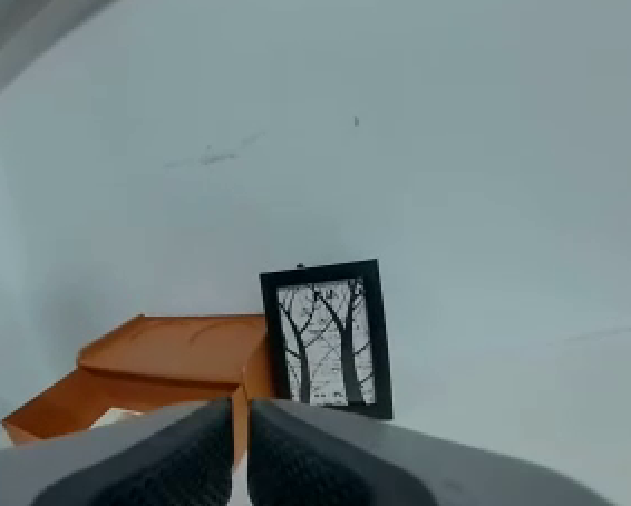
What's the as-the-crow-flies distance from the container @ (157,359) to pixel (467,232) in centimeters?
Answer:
~39.9cm.
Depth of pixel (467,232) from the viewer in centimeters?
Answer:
~40.0cm.
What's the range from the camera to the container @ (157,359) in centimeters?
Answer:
~36.9cm.
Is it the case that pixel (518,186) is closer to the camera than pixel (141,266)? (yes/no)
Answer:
Yes.
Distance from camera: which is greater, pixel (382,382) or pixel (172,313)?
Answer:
Pixel (172,313).
